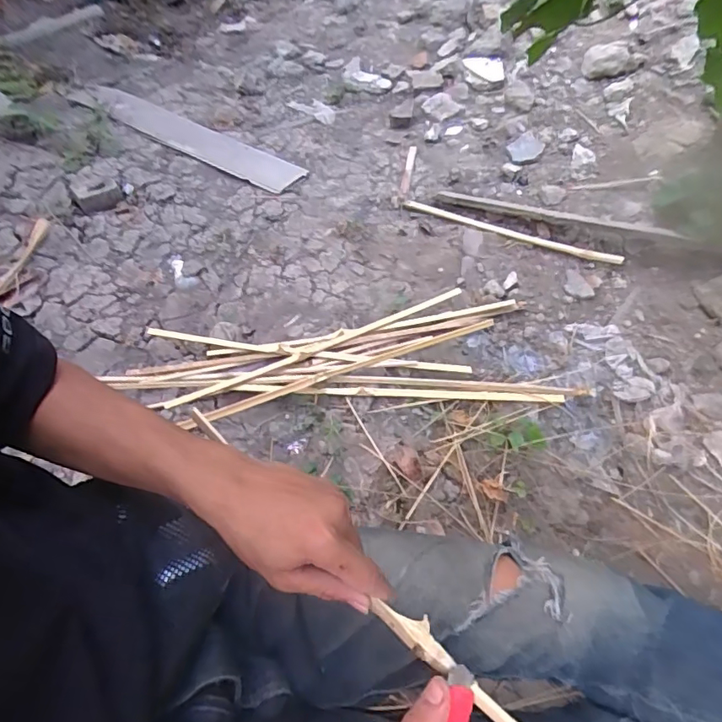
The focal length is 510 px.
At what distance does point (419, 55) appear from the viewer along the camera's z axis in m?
1.491

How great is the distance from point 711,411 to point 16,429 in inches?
39.14

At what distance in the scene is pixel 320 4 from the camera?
1599 millimetres

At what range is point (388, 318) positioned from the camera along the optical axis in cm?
101.1

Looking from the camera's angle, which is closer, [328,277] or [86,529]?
[86,529]

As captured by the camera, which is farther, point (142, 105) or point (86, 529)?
point (142, 105)

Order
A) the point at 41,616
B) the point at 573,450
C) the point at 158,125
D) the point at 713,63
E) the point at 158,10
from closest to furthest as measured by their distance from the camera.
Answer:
the point at 41,616 < the point at 713,63 < the point at 573,450 < the point at 158,125 < the point at 158,10

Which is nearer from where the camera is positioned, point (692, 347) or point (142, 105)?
point (692, 347)

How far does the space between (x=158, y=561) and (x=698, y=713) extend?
562 millimetres

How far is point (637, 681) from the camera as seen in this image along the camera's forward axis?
20.56 inches

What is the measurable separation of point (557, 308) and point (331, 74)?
96.8cm

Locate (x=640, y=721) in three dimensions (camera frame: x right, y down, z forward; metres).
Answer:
(0.287, 0.370, 0.519)

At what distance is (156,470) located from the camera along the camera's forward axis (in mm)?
363

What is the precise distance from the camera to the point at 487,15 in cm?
154.5

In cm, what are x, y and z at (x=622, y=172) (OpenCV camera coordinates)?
(61.9, -44.7, 120.0)

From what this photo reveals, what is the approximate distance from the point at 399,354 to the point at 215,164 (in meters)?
0.735

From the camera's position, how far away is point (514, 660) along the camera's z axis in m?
0.480

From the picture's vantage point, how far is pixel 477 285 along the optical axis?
1063 mm

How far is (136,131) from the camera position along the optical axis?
135.1cm

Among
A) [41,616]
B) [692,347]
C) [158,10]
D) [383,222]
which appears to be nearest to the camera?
[41,616]

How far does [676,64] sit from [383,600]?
60.88 inches

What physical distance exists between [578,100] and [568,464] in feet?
3.462

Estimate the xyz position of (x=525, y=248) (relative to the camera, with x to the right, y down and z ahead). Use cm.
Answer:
(36.3, -24.9, 112.1)
